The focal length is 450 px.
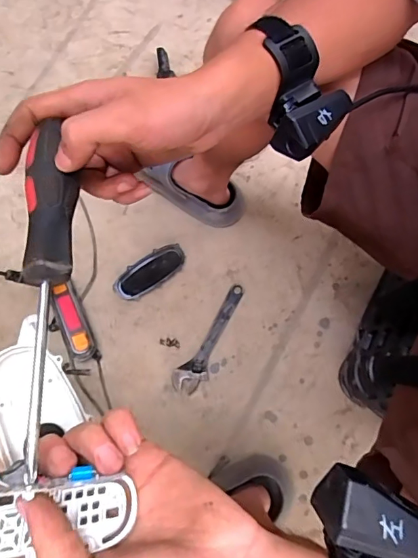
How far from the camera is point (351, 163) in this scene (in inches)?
16.54

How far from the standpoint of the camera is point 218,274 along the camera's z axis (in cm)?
78.4

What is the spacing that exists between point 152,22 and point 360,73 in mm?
757

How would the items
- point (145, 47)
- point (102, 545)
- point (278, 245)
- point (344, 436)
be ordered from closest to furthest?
point (102, 545)
point (344, 436)
point (278, 245)
point (145, 47)

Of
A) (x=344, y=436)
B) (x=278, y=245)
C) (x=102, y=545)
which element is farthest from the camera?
(x=278, y=245)

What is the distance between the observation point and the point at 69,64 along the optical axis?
918 mm

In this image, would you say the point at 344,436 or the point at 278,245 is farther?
the point at 278,245

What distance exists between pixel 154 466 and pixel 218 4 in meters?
1.024

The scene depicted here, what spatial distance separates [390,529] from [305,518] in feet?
1.635

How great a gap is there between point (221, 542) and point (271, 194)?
0.659 m

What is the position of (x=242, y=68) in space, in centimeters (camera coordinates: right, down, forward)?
(2.2, -14.0, 27.9)

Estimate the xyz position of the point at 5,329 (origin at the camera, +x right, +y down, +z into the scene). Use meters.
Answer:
(-0.348, 0.078, 0.791)

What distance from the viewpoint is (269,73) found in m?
0.289

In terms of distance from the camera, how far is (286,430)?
2.379 feet

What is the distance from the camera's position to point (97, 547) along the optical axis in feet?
0.783

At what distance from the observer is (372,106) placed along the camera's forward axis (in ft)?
1.237

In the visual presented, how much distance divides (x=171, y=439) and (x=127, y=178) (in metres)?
0.531

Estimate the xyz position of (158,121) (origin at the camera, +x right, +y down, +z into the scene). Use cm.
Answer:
(-2.9, -9.3, 25.1)

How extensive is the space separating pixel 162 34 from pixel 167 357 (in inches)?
27.26

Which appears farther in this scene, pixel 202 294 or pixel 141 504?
pixel 202 294

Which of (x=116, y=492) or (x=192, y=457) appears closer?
(x=116, y=492)

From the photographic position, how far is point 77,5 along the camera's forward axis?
97.5 cm

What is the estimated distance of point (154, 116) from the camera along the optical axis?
0.819ft
